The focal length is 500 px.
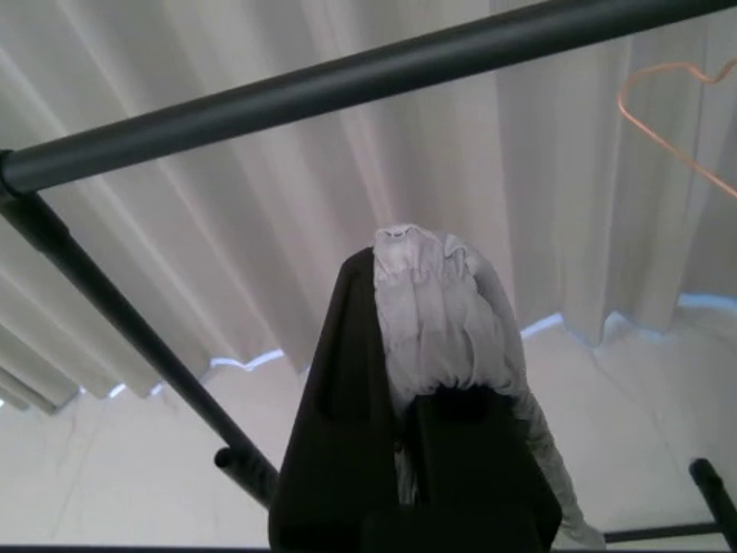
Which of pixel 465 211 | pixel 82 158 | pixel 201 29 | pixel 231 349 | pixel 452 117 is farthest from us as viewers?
pixel 231 349

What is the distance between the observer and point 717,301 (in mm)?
1322

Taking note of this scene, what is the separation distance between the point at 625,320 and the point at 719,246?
28.8 centimetres

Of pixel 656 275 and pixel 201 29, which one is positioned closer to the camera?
pixel 201 29

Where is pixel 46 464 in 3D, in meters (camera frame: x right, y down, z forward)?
(-0.991, 0.582, 1.473)

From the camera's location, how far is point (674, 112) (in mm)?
922

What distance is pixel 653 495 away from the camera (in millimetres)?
1089

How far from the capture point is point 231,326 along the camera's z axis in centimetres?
143.1

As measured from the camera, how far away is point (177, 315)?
1422mm

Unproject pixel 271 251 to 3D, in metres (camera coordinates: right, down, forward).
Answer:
(-0.239, -0.062, 1.222)

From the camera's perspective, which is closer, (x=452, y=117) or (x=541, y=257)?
(x=452, y=117)

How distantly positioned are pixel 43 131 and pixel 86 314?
0.55 metres

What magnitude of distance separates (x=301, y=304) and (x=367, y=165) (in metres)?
0.49

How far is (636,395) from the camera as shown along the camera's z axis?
48.64 inches

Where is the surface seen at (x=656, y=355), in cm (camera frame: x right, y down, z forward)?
(72.3, 19.9, 129.0)

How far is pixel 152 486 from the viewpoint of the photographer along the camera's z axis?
1.35 m

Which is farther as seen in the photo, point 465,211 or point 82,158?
point 465,211

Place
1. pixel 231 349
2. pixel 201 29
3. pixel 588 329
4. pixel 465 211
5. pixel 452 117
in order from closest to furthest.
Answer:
pixel 201 29 < pixel 452 117 < pixel 465 211 < pixel 588 329 < pixel 231 349

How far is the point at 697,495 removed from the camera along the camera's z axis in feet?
3.51

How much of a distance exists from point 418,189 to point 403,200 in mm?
40

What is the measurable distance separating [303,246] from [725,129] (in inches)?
34.11

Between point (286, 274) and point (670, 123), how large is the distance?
0.88m

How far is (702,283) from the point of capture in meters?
1.28
